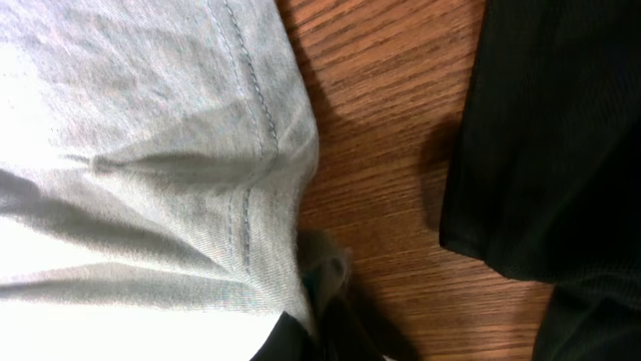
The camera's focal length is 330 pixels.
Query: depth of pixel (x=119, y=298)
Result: 0.172 meters
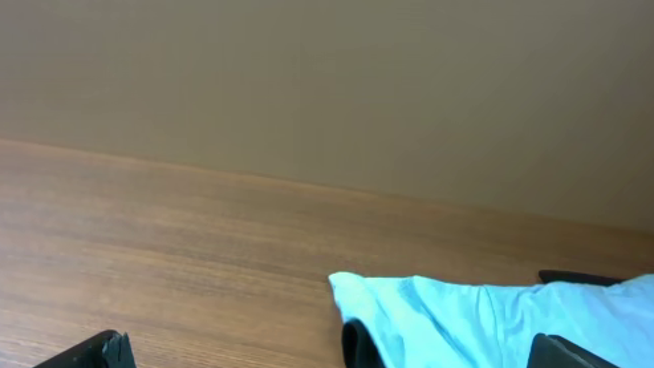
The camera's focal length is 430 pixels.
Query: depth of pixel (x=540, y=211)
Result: 0.592 meters
